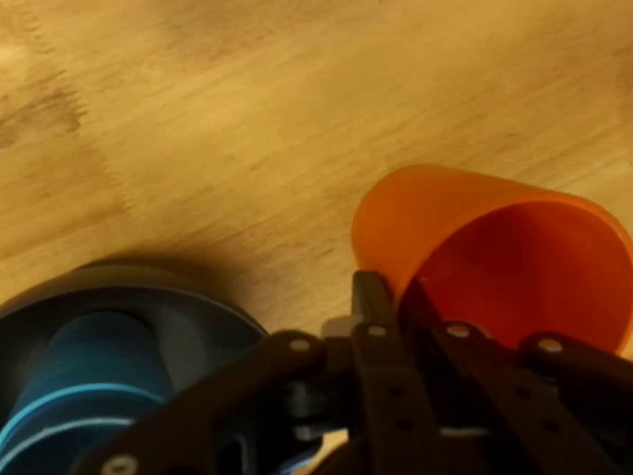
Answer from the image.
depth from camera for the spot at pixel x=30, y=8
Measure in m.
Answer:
Roughly 0.223 metres.
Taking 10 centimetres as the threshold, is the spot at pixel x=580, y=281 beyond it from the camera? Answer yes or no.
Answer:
Yes.
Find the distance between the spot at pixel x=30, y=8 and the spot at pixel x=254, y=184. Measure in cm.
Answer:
They're about 12.5 centimetres apart.
